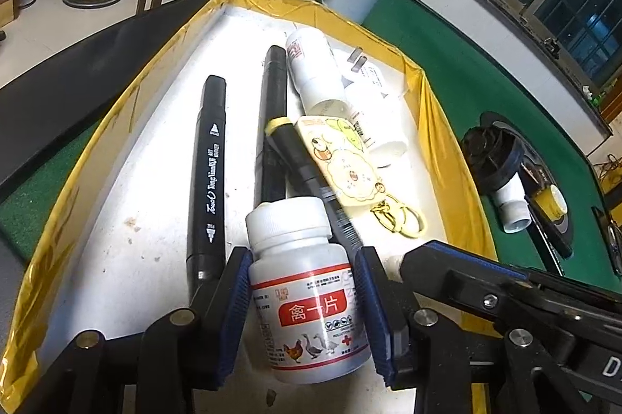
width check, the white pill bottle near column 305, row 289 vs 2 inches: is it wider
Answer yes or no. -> no
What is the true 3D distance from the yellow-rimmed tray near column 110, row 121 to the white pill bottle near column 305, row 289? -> 3.4 inches
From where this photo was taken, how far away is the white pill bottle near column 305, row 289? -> 3.7 inches
